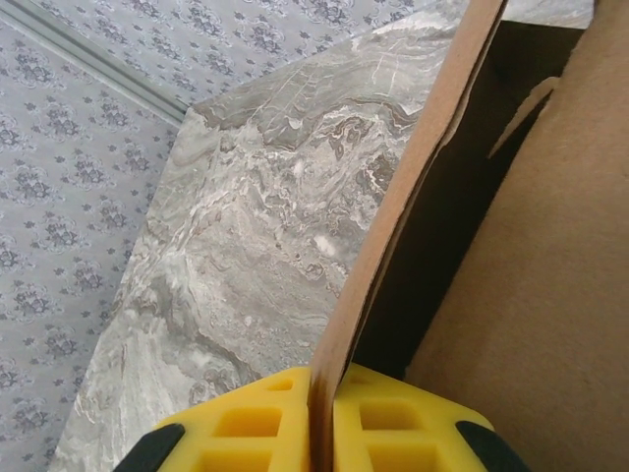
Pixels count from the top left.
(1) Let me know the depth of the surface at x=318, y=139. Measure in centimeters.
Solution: The surface at x=318, y=139 sits about 42.0 cm away.
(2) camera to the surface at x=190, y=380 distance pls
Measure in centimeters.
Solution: Looks like 41.9 cm.
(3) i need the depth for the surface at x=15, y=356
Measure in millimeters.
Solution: About 589 mm from the camera.
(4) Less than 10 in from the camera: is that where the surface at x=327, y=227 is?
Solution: No
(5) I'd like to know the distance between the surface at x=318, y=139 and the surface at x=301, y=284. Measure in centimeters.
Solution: I'd say 16.4 cm.
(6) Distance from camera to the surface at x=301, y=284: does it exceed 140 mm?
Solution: Yes
